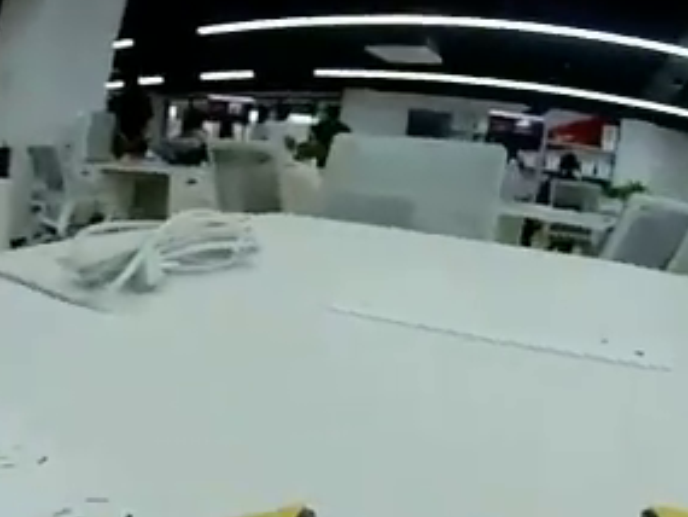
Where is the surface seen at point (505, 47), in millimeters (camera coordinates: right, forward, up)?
(1522, 4684, 2178)

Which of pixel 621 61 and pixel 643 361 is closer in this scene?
pixel 643 361

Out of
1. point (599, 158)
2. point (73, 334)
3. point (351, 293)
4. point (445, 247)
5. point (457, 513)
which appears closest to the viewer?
point (457, 513)

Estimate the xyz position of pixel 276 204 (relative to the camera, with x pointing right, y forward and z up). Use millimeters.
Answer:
(-260, 1923, 204)

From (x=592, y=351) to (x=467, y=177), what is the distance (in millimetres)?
805

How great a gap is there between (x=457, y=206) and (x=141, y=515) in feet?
3.367

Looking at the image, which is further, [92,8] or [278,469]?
[92,8]

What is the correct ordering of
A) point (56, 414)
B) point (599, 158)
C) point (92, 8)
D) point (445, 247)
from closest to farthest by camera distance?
point (56, 414) → point (445, 247) → point (92, 8) → point (599, 158)

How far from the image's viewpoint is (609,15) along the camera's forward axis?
3619 millimetres

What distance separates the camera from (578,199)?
3564 millimetres

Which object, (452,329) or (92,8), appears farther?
(92,8)

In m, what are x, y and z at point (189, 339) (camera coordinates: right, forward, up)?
(-0.106, 0.331, -0.051)

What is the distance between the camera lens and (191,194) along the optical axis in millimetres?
2902

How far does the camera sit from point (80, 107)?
396.6cm

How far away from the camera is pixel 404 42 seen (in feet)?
16.446

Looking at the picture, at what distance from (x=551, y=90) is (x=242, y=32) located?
3352 millimetres

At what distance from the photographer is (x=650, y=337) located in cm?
39.1

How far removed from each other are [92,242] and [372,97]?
5415 mm

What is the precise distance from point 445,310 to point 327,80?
214.17 inches

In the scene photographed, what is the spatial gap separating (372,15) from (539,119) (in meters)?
1.970

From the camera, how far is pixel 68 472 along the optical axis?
6.87 inches

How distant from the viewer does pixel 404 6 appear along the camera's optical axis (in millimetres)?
4386

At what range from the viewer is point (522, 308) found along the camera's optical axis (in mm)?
464
